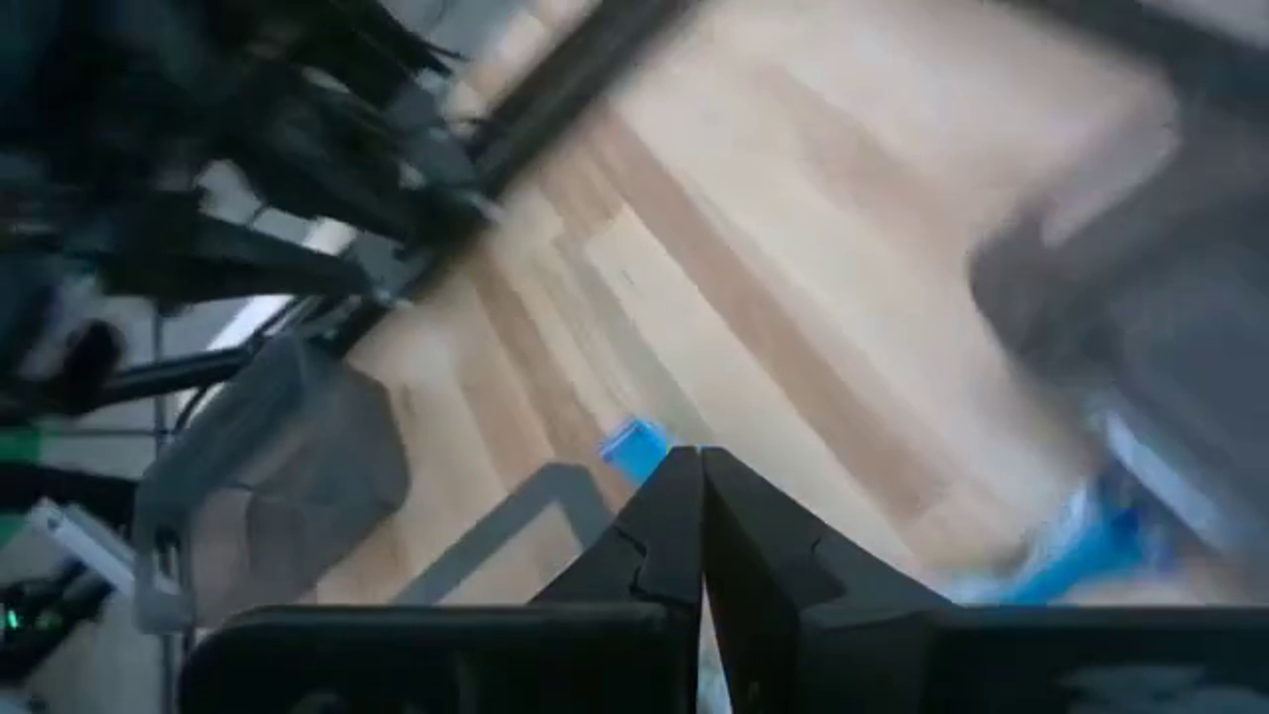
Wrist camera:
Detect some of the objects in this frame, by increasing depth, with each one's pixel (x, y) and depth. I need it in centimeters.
- blue plastic object: [1105, 528]; 24.9 cm
- blue plastic object: [639, 447]; 35.2 cm
- gray plastic bin: [298, 459]; 45.5 cm

